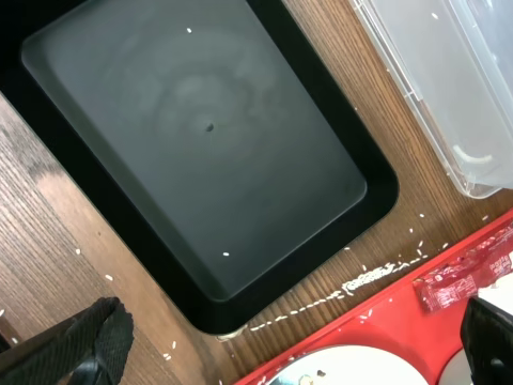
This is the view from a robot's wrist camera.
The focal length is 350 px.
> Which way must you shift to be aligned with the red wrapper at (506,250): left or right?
right
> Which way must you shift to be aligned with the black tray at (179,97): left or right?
left
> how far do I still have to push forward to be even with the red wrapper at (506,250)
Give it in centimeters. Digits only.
19.3
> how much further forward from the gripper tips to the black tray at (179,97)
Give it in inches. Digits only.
8.2
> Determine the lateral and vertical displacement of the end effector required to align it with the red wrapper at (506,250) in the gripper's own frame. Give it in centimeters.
right: 19.4, down: 11.6
